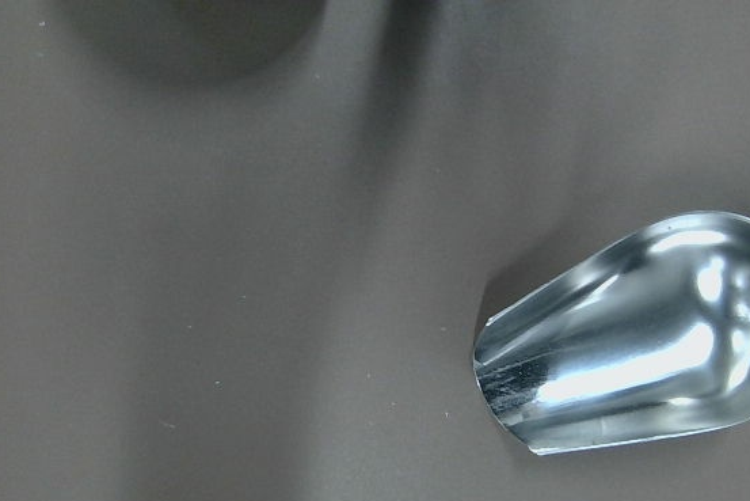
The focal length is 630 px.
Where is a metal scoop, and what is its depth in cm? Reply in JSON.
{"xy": [678, 333], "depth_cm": 28.8}
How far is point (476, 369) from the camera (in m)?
0.308
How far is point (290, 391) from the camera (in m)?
0.310
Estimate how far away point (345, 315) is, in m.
0.308
